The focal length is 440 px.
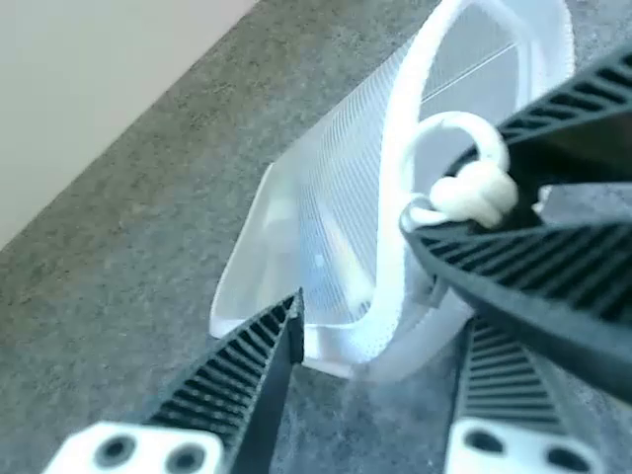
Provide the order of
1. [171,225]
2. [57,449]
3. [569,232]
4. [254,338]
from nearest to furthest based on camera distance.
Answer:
[569,232]
[254,338]
[57,449]
[171,225]

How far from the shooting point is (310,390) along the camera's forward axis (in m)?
0.251

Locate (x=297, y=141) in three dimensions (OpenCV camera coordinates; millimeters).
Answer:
(-16, -73, 347)

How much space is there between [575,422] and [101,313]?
32.3 centimetres

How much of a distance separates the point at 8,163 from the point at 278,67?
0.245m

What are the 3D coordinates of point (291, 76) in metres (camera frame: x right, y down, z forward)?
(-0.023, -0.138, 0.388)

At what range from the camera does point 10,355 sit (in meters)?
0.334

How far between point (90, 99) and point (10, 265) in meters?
0.159

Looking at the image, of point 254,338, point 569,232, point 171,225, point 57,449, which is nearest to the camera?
point 569,232

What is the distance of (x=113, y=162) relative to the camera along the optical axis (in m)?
0.406

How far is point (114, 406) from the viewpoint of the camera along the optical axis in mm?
286

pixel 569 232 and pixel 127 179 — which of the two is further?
pixel 127 179

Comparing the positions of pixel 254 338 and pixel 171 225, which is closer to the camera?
pixel 254 338

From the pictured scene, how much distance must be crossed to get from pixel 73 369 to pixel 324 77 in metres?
0.291

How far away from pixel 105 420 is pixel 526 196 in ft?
0.944

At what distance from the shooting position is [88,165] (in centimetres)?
41.9

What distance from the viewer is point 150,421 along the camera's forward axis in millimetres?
79

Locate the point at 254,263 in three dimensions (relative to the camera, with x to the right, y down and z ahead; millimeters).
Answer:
(-44, 19, 308)

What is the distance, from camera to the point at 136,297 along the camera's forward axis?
323mm

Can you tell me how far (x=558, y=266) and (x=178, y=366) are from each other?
264mm

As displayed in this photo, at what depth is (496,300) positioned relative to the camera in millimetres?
71

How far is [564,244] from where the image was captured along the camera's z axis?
0.067m

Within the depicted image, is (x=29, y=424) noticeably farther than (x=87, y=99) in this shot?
No
